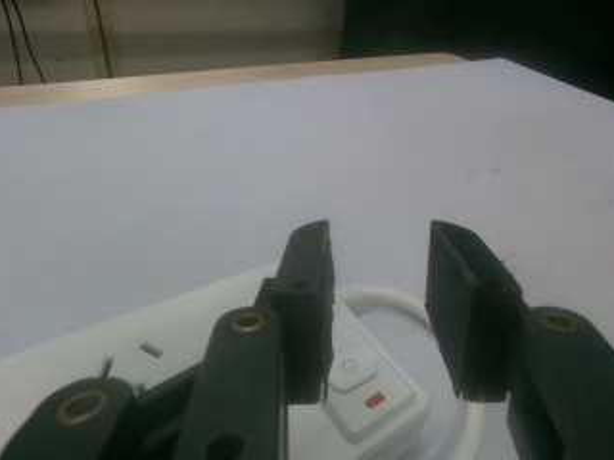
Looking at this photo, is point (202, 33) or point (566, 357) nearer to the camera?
point (566, 357)

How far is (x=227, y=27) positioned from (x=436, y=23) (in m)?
0.808

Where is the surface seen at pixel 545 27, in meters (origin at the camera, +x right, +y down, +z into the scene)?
(0.428, -0.364, 0.709)

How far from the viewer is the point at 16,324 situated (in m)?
0.173

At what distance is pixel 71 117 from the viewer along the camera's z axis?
12.45 inches

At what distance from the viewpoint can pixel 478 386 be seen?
2.95 inches

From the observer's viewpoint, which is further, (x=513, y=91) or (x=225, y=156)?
(x=513, y=91)

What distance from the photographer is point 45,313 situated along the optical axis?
7.02 inches

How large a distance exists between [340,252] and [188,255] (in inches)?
3.07

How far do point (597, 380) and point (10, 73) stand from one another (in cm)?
148.5

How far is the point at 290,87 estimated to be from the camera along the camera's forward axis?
1.369 feet

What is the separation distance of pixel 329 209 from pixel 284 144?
86 millimetres

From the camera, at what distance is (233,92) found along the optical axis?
0.388 m

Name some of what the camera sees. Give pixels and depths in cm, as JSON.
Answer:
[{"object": "small white rocker switch", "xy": [355, 368], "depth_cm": 13.8}]

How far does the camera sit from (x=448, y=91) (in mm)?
463

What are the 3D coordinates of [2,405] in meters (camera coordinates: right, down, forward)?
(-0.085, 0.049, 0.122)

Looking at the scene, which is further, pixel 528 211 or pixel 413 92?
pixel 413 92

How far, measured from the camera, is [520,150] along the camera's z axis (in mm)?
353
